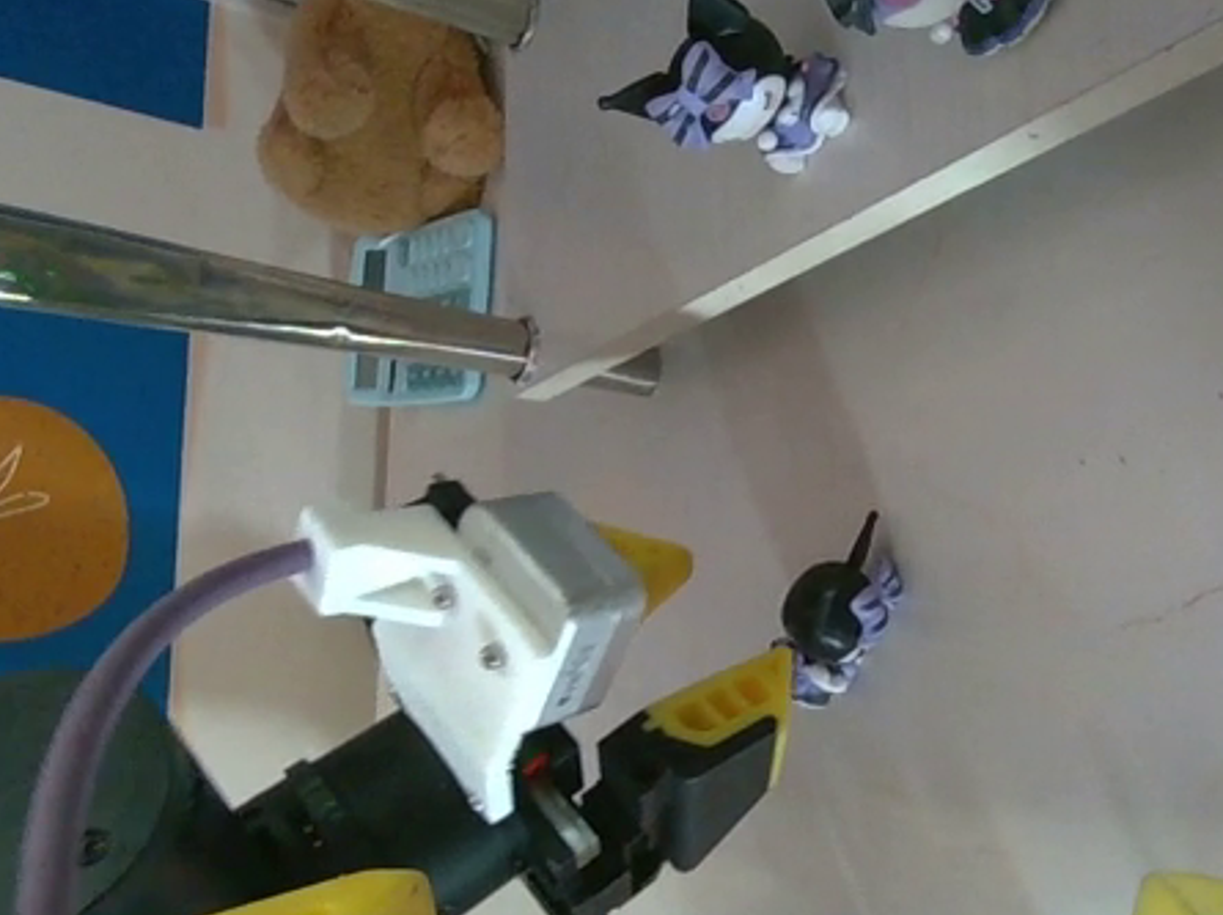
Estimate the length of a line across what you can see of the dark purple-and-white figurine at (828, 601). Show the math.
Actual size ≈ 3.4 cm
Endpoints: (795, 580), (880, 636)
Size in pixels = √((880 - 795)² + (636 - 580)²) = 102 px
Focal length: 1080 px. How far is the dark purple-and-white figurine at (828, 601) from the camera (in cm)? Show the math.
Distance = focal length · actual size / size in pixels = 1080 · 3.4 / 102 = 36.0 cm
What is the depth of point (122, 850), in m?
0.186
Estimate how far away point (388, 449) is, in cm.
80.0
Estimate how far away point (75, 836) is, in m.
0.179
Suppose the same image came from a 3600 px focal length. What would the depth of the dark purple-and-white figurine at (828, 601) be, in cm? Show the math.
Distance = focal length · actual size / size in pixels = 3600 · 3.4 / 102 = 120.0 cm
